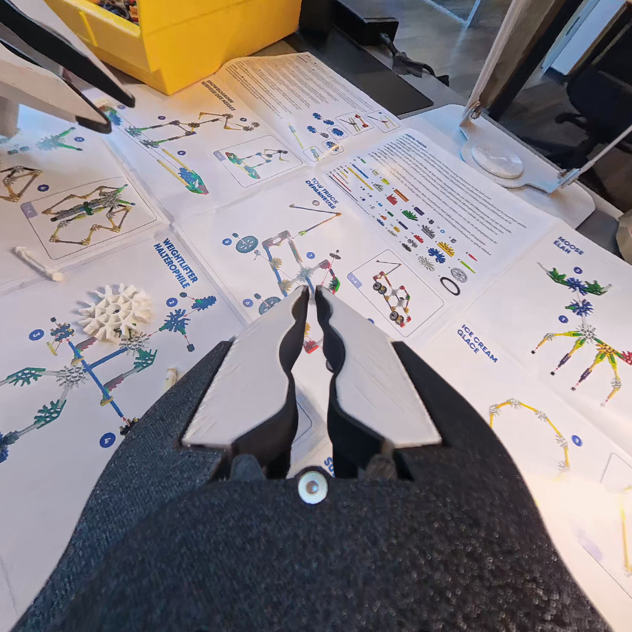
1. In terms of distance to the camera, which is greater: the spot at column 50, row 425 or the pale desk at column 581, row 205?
The pale desk at column 581, row 205.
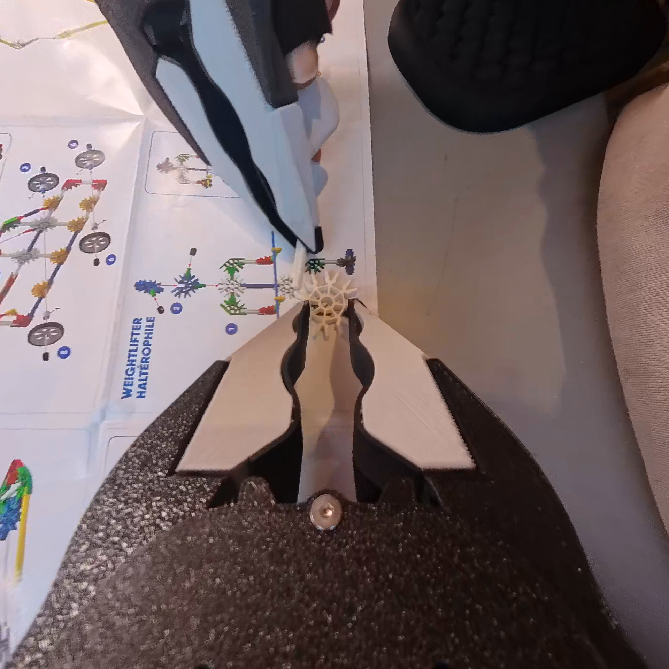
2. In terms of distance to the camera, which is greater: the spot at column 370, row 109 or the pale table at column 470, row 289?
The spot at column 370, row 109.
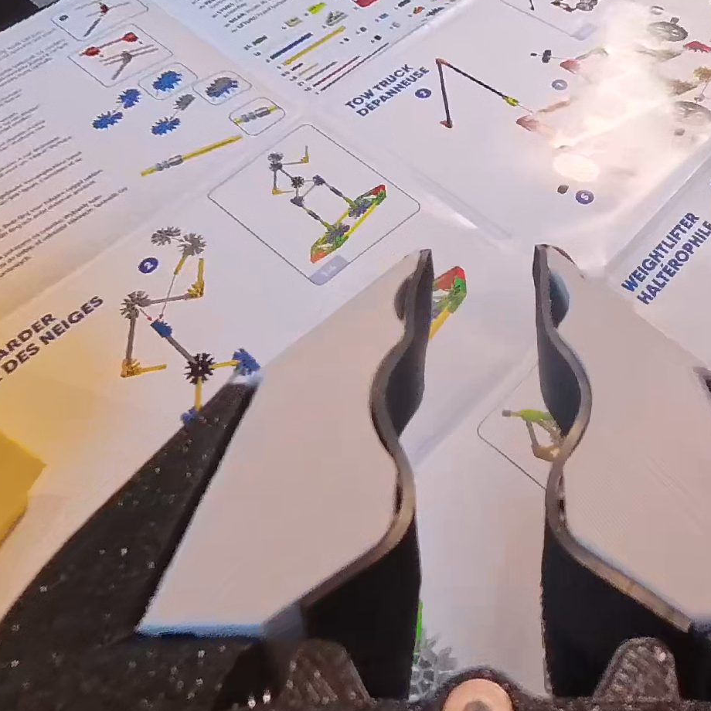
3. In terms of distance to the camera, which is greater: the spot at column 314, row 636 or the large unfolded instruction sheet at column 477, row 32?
The large unfolded instruction sheet at column 477, row 32.
